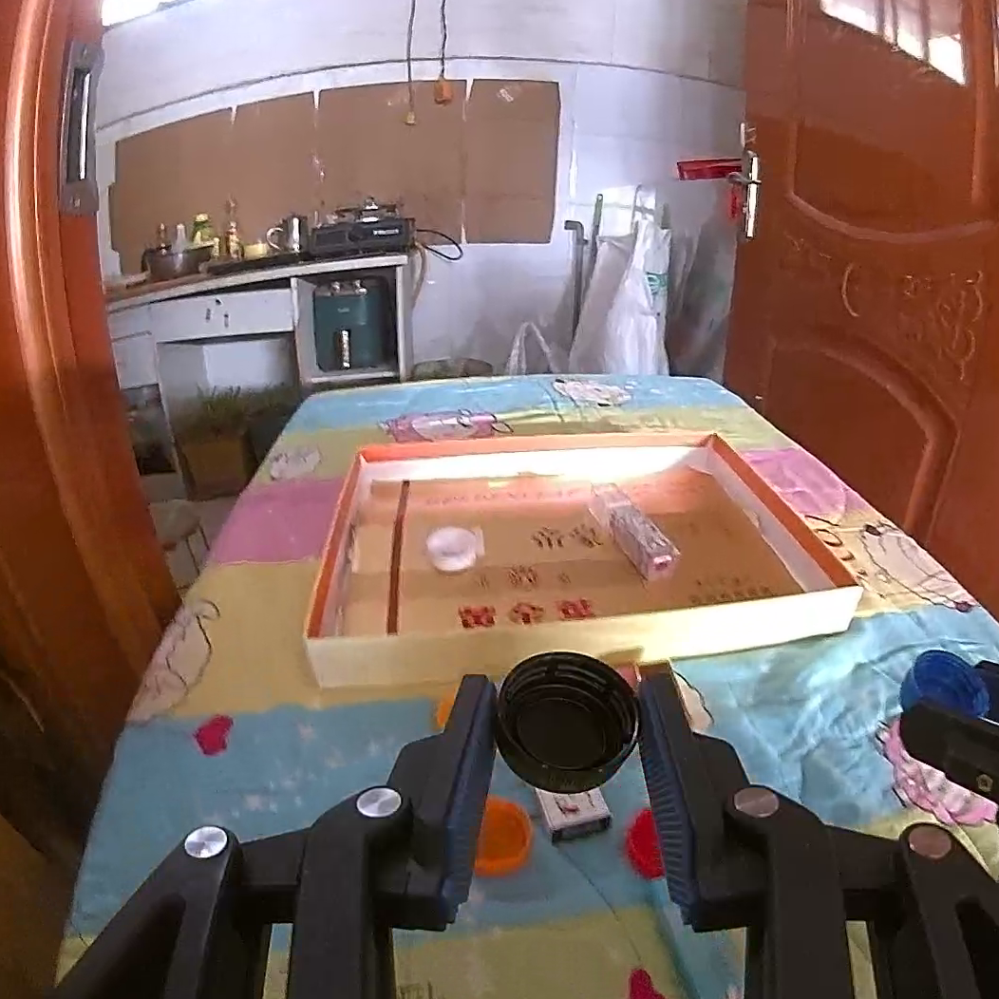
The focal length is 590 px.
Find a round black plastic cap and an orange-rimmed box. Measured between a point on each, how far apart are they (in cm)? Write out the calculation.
Round black plastic cap: at (567, 714), depth ≈ 12.5 cm
Orange-rimmed box: at (752, 581), depth ≈ 35.9 cm
Gap in the image plane ≈ 11.7 cm
Depth gap = 35.9 − 12.5 = 23.4 cm
Straight-line distance = √(gap in the image plane² + depth gap²) = √(11.7² + 23.4²) = 26.2 cm
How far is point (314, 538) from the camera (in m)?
0.379
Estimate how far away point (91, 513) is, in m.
0.225
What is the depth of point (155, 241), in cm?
160.9
